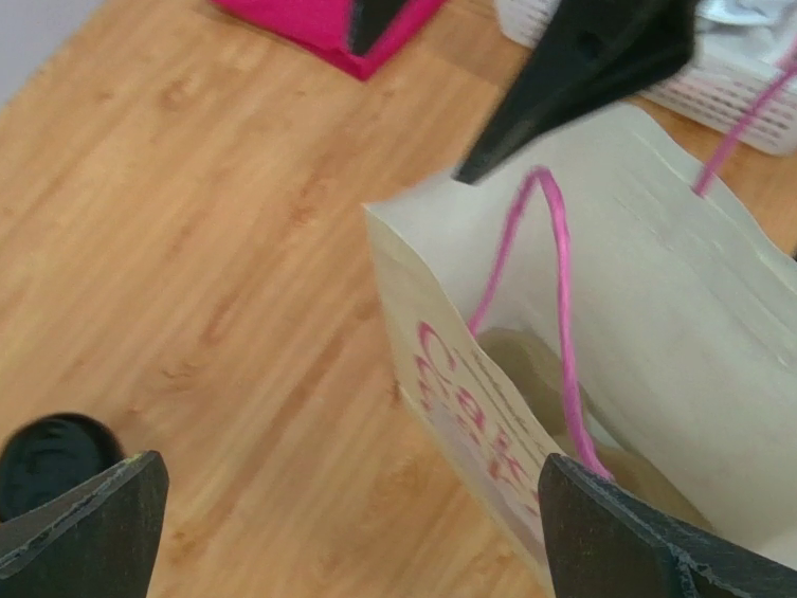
How far ahead, along the approach direction, is the black lid at [61, 451] from the gripper fingers? In millimeters, please.
about 165 mm
What's the sideways correction so the jaws line up with the bag at [785, 427]? In millimeters, please.
right 183 mm
What's the sideways correction so the jaws line up with the black lid at [61, 451]? In millimeters, please.
left 188 mm
How far is the bag at [785, 427] beyond where the jaws currently end, along the gripper axis? In millimeters, please.
about 94 mm
